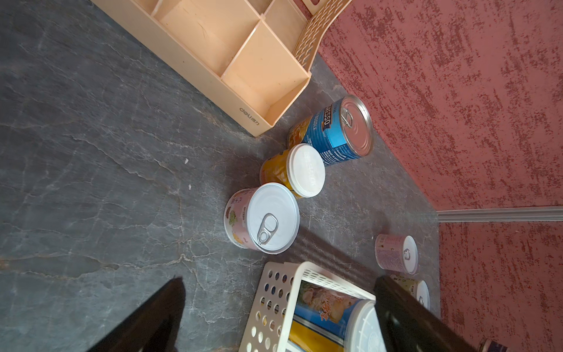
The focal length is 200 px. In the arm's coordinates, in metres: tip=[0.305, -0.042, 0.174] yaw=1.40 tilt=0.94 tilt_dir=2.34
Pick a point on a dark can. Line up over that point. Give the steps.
Dark can: at (337, 130)
Where the gripper would land: (186, 253)
Gap right in the picture ≈ 0.145 m
Gap up in the picture ≈ 0.142 m
Picture right, in the arm's axes = (cos(yaw), sin(yaw)) = (cos(1.40), sin(1.40)) = (0.170, 0.985)
Picture up, in the arm's axes = (-sin(yaw), cos(yaw)) = (-0.985, 0.170)
Move = gap right × picture right + gap up × picture up = 0.145 × (0.170, 0.985) + 0.142 × (-0.985, 0.170) = (-0.115, 0.167) m
Goal = tip + move = (0.305, -0.042) + (-0.115, 0.167) = (0.190, 0.125) m
Length of the move = √((-0.115)² + 0.167²) = 0.203 m
Lined up to begin with (within 0.02 m)? 0.203 ≥ 0.02, so no
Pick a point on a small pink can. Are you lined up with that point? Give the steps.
Small pink can: at (396, 248)
Where the gripper would land: (186, 253)
Gap right in the picture ≈ 0.414 m
Gap up in the picture ≈ -0.017 m (measured in the arm's xy plane; from this camera angle, the point appears above the landing spot)
Picture right, in the arm's axes = (cos(yaw), sin(yaw)) = (cos(1.40), sin(1.40)) = (0.170, 0.985)
Picture up, in the arm's axes = (-sin(yaw), cos(yaw)) = (-0.985, 0.170)
Move = gap right × picture right + gap up × picture up = 0.414 × (0.170, 0.985) + (-0.017) × (-0.985, 0.170) = (0.087, 0.405) m
Goal = tip + move = (0.305, -0.042) + (0.087, 0.405) = (0.392, 0.363) m
Length of the move = √(0.087² + 0.405²) = 0.414 m
Lined up (within 0.02 m)? 0.414 ≥ 0.02, so no
